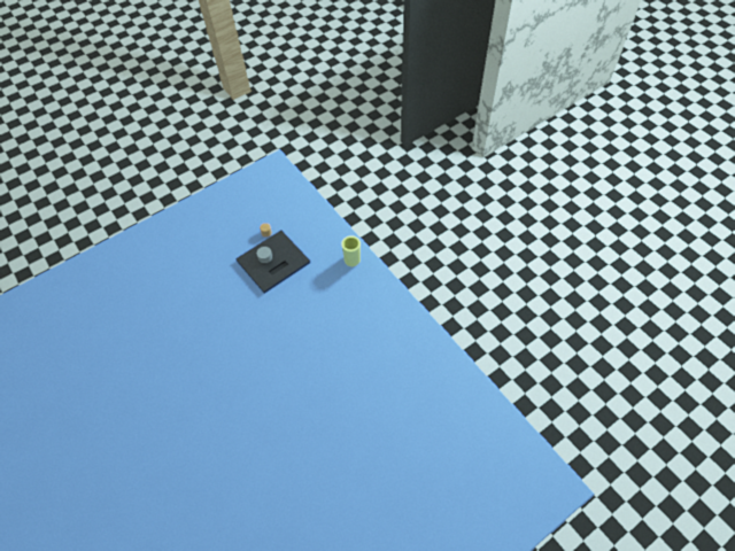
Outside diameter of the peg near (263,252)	1.1 inches
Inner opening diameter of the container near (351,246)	1.1 inches
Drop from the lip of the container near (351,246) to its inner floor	2.0 inches
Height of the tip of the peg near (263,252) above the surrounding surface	0.6 inches
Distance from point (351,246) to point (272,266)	6.2 inches
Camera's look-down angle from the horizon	57 degrees
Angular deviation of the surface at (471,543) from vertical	90 degrees
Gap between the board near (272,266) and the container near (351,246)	2.5 inches
